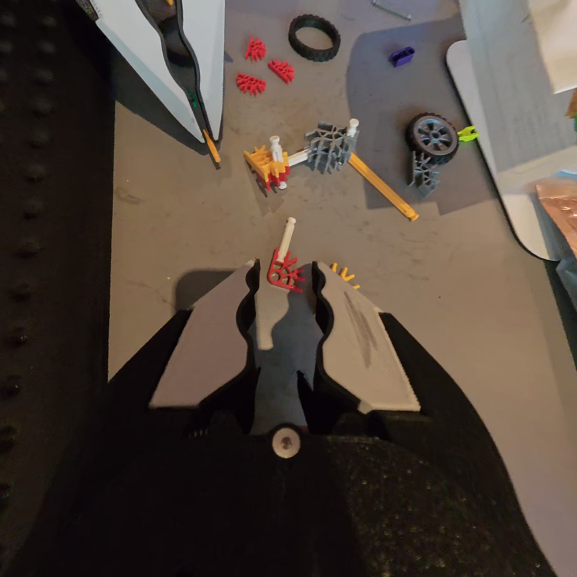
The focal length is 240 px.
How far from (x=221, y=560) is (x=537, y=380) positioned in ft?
0.743

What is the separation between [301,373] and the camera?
148 mm

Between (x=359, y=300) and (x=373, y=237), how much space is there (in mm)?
92

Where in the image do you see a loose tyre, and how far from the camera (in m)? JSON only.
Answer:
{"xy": [313, 37], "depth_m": 0.214}

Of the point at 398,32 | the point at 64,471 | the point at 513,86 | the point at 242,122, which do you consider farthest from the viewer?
the point at 398,32

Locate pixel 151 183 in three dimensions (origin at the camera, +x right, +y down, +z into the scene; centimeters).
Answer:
(-9.2, -7.1, 16.3)

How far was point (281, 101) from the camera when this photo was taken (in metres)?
0.193

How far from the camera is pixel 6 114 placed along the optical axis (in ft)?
0.448

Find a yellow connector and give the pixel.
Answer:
[345, 273]

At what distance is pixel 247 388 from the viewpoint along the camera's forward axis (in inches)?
2.80

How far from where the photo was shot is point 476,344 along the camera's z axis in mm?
169

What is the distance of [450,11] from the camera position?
0.815 ft

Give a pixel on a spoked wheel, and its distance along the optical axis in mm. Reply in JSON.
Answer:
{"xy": [432, 137], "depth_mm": 198}

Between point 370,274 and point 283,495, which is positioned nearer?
point 283,495

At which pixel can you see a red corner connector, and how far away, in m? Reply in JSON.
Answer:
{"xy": [282, 274], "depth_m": 0.155}

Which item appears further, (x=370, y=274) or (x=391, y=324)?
(x=370, y=274)

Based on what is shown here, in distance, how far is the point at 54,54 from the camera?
0.149m

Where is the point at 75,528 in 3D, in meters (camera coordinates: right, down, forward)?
(-0.036, 0.041, 0.041)

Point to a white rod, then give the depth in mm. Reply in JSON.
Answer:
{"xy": [288, 235], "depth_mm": 162}

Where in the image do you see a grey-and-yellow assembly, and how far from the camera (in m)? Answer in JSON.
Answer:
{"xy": [312, 153], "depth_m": 0.173}

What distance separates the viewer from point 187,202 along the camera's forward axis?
163 millimetres

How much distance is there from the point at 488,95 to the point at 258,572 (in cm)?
23.7

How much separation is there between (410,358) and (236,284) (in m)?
0.075
